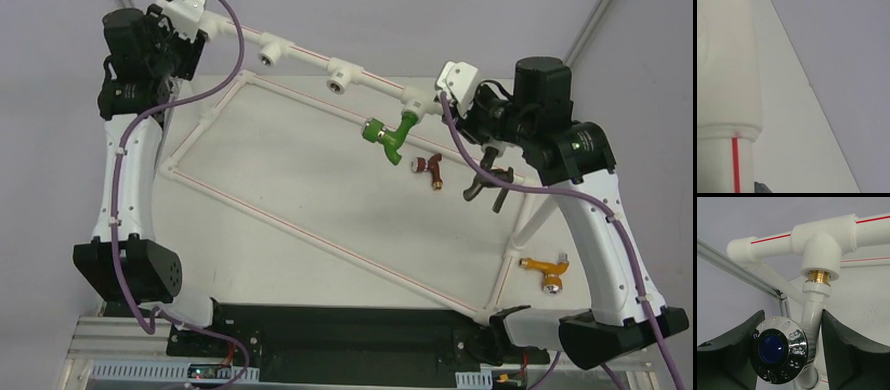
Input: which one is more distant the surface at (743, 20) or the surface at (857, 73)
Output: The surface at (857, 73).
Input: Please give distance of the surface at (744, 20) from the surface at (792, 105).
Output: 547 mm.
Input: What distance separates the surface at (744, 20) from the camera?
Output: 128 mm.
